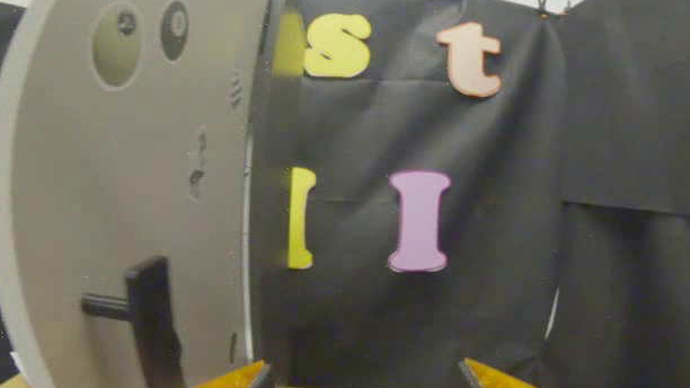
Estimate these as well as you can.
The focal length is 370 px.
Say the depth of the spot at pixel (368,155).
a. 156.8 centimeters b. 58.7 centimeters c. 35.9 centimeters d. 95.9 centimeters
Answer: d
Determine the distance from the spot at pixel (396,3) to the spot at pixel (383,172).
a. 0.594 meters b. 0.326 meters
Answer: a
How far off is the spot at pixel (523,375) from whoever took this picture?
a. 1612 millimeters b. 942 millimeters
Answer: b
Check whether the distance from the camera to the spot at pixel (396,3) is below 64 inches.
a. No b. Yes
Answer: b
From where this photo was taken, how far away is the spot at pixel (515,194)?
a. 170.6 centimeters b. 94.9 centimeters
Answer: b
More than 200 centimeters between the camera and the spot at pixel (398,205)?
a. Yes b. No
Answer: b
